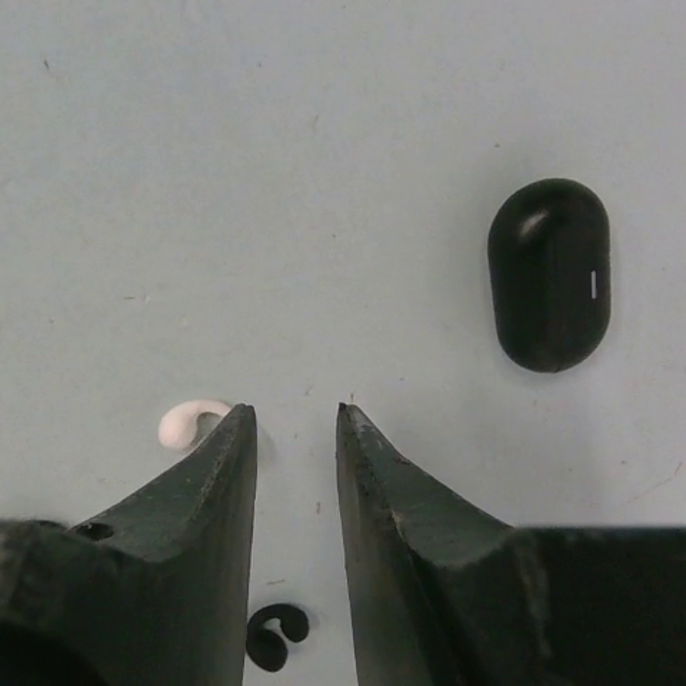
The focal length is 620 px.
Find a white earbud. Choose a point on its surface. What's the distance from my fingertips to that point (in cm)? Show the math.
Where the fingertips would meet: at (294, 416), depth ≈ 14.9 cm
White earbud: at (179, 422), depth ≈ 20.1 cm
Forward = object depth - fingertip depth = 20.1 - 14.9 = 5.2 cm
Right of the fingertips ≈ -3.8 cm
Down from the fingertips ≈ 0.8 cm
Total distance = sqrt(forward^2 + right^2 + down^2) = sqrt(5.2^2 + (-3.8)^2 + 0.8^2) = 6.5 cm
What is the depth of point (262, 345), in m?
0.20
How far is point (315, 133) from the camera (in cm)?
17.5
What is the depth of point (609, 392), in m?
0.25
